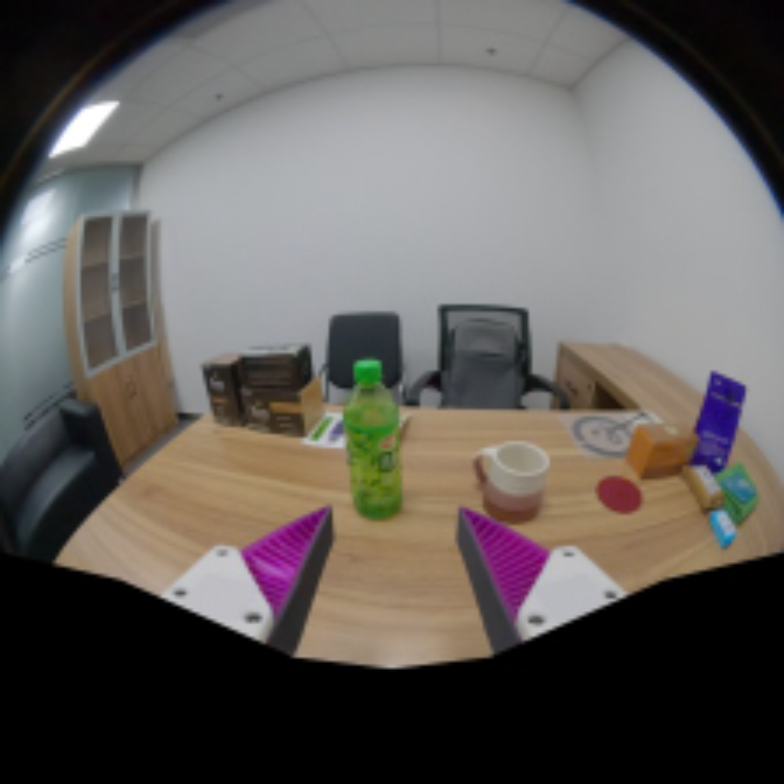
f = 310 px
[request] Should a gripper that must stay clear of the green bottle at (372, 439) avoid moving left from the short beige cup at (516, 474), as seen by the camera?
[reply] yes
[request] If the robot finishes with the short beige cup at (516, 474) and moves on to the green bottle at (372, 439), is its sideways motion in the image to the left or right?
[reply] left
